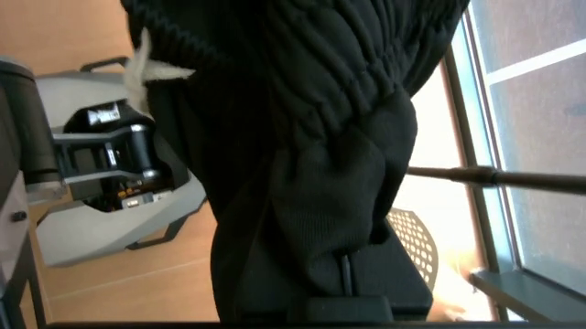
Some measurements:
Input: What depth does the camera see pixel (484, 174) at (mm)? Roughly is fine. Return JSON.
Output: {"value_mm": 397}
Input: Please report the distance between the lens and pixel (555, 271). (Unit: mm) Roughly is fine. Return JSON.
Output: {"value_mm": 1148}
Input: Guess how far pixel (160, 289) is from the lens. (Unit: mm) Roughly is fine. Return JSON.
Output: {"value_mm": 1155}
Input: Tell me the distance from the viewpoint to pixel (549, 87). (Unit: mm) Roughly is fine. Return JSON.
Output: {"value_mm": 1003}
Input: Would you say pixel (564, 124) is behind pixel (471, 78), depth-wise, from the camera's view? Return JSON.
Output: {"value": false}
